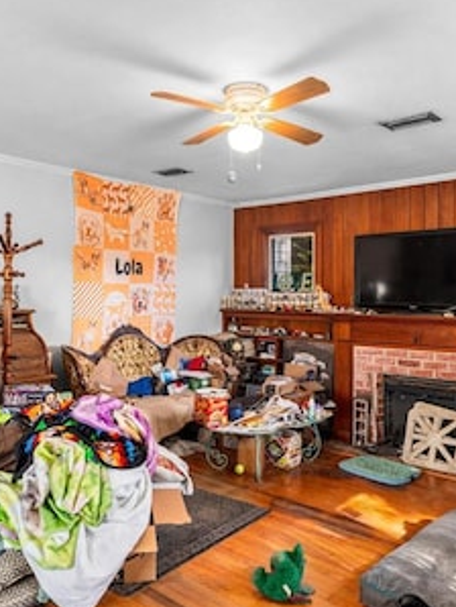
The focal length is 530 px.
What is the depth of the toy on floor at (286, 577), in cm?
248.2
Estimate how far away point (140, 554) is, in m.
2.600
